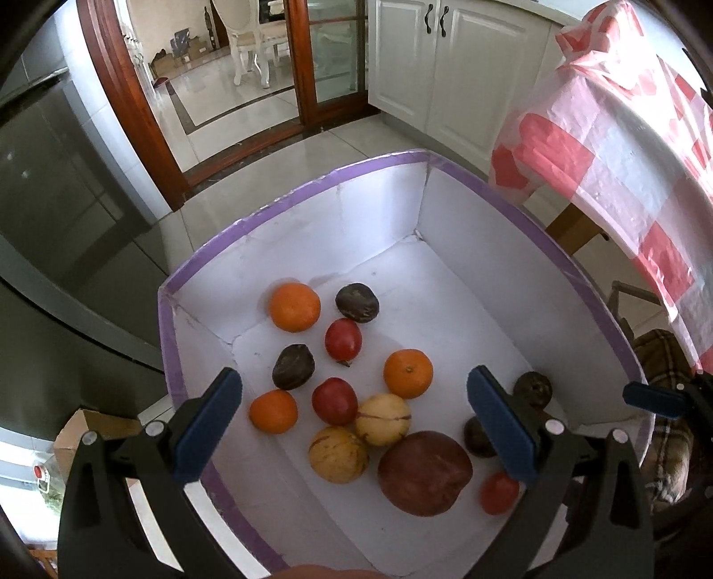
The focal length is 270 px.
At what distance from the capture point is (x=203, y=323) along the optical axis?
0.658ft

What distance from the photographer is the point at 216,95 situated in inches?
64.19

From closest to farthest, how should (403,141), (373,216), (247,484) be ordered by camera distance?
(247,484) < (373,216) < (403,141)

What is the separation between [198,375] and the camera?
6.05 inches

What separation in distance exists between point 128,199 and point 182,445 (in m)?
1.252

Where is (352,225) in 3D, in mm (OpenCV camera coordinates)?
(-2, -60, 239)

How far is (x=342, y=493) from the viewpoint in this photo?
186 millimetres

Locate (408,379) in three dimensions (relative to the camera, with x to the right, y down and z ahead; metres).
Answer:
(0.041, 0.066, 0.202)

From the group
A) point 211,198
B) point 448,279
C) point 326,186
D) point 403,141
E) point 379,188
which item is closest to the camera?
point 326,186

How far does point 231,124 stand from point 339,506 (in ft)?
5.958

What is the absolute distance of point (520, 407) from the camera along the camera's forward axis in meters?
0.075

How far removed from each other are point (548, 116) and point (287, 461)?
0.320m

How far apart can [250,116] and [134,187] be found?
908 millimetres

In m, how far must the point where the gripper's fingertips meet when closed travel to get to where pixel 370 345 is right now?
0.116

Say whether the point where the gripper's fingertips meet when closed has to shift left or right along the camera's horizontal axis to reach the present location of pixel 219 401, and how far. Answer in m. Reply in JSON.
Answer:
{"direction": "left", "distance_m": 0.048}

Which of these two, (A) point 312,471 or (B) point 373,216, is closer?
(A) point 312,471

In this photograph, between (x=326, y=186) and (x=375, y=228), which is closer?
(x=326, y=186)

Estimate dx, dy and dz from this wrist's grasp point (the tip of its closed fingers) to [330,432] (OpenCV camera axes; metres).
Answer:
(-0.018, 0.068, 0.054)

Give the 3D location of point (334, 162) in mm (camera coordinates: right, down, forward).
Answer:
(-91, -568, 1092)

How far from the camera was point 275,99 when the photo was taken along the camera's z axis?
1446mm

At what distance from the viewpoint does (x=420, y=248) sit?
29.1 cm

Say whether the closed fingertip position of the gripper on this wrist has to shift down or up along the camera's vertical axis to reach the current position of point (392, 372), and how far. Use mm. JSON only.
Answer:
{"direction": "down", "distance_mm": 27}

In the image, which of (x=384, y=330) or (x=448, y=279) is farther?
(x=448, y=279)

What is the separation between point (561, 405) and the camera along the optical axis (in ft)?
0.664

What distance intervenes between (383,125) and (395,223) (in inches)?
49.34

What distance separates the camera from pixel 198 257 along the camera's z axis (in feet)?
0.518

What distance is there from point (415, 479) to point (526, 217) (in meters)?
0.199
